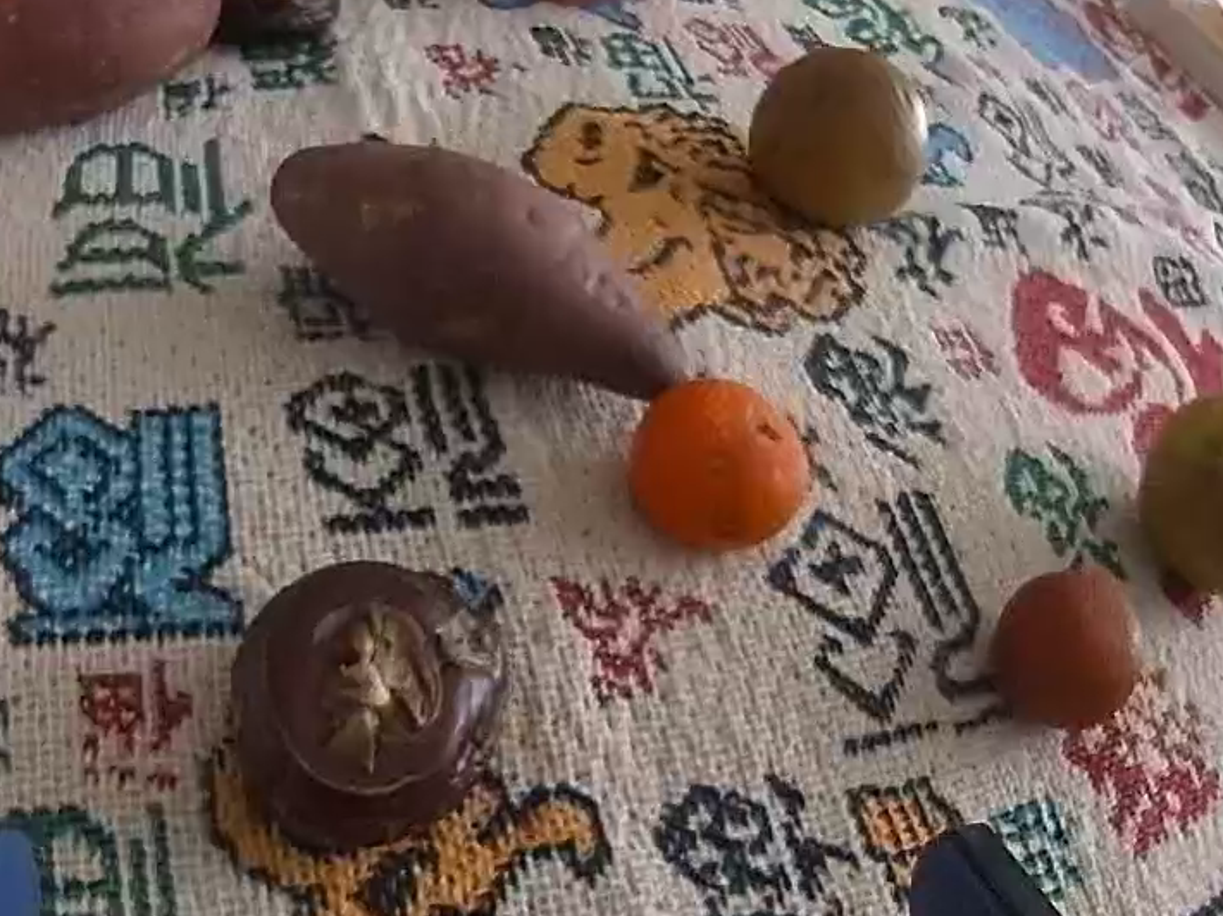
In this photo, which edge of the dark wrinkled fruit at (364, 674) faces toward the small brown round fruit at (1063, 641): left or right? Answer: right
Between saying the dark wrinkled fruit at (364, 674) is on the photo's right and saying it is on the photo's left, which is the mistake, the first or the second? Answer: the first
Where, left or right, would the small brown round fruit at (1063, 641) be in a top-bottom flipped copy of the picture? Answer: right
